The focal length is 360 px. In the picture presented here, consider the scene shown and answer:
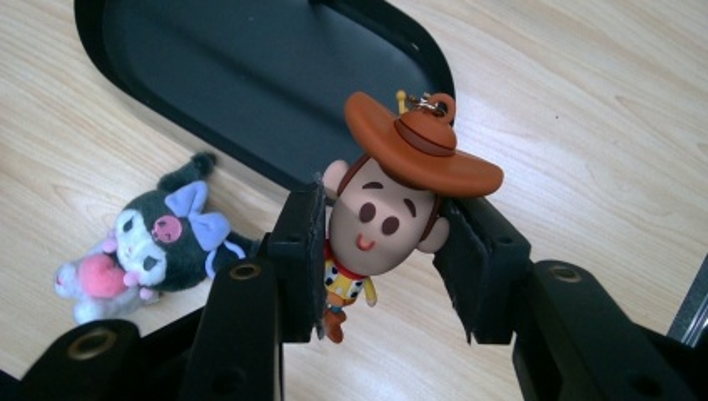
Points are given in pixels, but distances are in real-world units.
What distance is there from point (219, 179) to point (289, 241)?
0.764 ft

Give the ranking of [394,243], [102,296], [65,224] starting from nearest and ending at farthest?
[394,243], [102,296], [65,224]

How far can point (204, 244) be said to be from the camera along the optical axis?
9.63 inches

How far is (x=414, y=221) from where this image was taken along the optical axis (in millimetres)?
90

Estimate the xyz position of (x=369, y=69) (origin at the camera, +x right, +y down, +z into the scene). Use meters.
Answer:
(0.013, -0.104, 0.289)

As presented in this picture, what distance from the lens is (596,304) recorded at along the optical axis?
0.201 feet

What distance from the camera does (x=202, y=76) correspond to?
0.944ft

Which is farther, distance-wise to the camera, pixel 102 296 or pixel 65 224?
pixel 65 224

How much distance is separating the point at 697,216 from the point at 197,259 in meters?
0.383

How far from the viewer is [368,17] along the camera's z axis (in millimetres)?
288

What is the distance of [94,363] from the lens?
51 mm

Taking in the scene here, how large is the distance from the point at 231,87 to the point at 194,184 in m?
0.087

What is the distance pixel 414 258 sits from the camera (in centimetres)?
28.4

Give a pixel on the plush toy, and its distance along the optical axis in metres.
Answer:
[151, 246], 0.235 metres

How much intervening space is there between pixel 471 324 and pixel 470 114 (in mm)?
240

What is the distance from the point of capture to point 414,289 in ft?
0.927

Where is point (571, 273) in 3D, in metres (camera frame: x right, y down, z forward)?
(0.043, 0.014, 0.070)

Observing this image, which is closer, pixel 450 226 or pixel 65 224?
pixel 450 226
